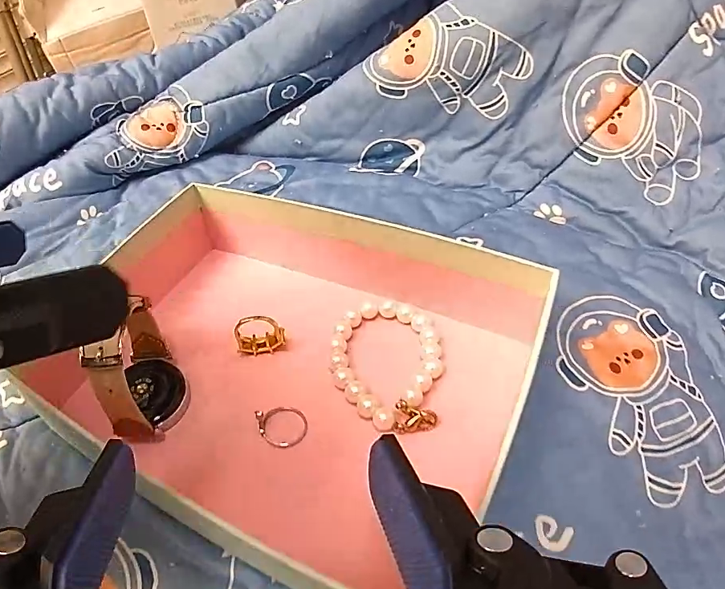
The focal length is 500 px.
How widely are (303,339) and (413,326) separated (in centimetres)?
5.3

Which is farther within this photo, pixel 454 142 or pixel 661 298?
pixel 454 142

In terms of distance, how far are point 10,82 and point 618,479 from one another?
4.934 ft

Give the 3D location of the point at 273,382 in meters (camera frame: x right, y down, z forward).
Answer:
(-0.040, 0.040, 0.219)

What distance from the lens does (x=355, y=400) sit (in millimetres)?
208

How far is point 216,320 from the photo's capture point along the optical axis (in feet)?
0.810

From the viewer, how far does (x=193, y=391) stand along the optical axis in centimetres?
21.6

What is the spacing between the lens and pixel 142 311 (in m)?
0.203

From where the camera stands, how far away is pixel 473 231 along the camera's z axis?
0.953 feet

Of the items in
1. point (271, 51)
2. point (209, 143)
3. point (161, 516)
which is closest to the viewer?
point (161, 516)

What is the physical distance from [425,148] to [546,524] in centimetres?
25.4

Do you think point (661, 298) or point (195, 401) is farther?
point (661, 298)

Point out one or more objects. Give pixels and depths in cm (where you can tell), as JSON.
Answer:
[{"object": "quilt", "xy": [656, 17]}, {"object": "pink box", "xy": [470, 386], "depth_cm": 21.4}, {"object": "watch", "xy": [139, 375]}]

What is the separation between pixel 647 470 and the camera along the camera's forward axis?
0.175m

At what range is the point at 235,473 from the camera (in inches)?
7.33

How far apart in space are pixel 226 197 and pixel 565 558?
0.769ft

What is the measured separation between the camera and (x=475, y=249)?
0.208 metres

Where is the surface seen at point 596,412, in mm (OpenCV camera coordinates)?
(106, 50, 198)
